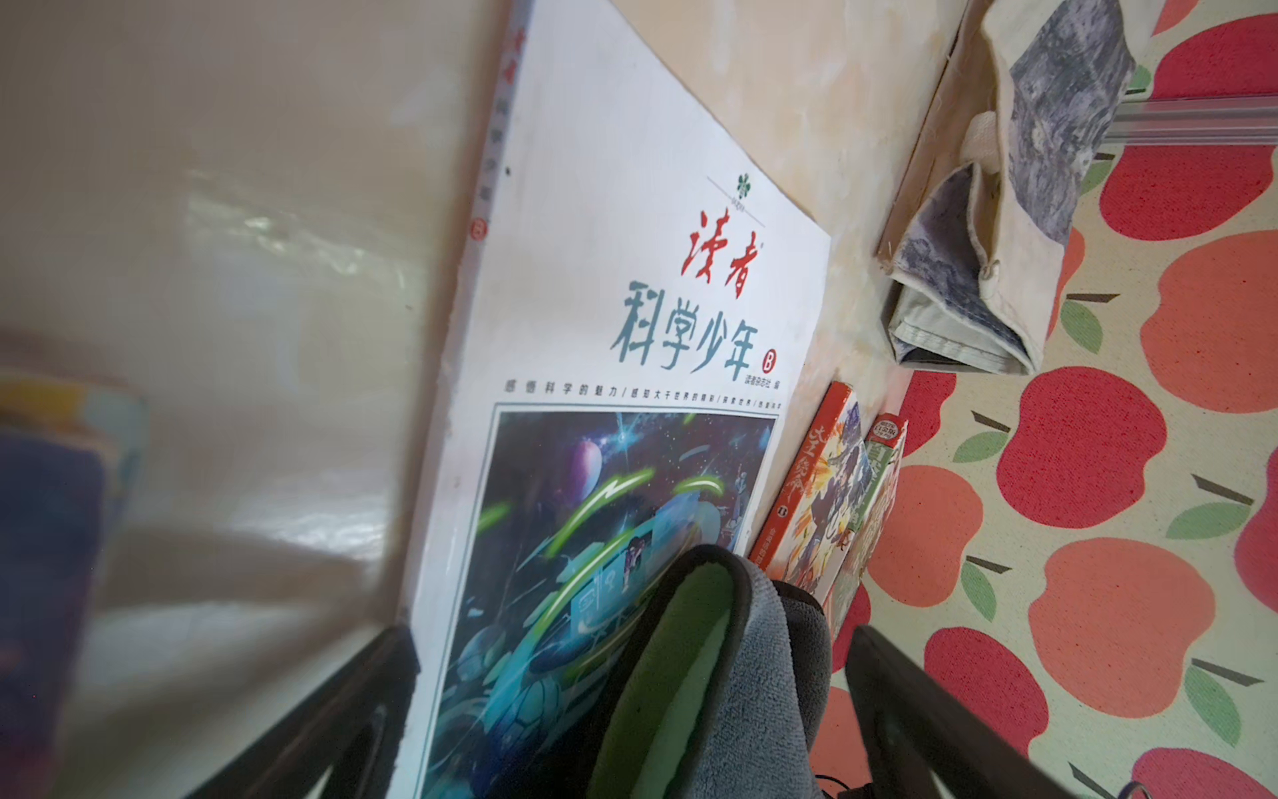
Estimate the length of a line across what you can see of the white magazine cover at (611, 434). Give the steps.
True span ~ 20.9 cm
Endpoints: (553, 740), (679, 83)
Apparent span = sqrt((679 - 553)**2 + (740 - 83)**2) = 669 px
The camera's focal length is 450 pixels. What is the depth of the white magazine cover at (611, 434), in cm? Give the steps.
Depth = focal length * true span / apparent span = 450 * 20.9 / 669 = 14.1 cm
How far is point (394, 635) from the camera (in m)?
0.088
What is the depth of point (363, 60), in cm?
7.1
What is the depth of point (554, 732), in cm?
16.5
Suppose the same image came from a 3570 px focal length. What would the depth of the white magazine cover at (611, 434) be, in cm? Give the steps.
Depth = focal length * true span / apparent span = 3570 * 20.9 / 669 = 111.5 cm
